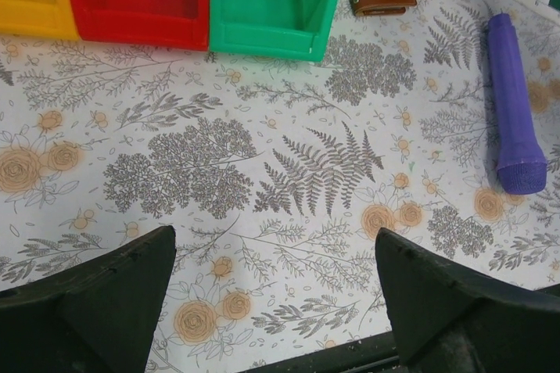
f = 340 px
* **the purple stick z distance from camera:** 37.0 cm
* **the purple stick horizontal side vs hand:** right
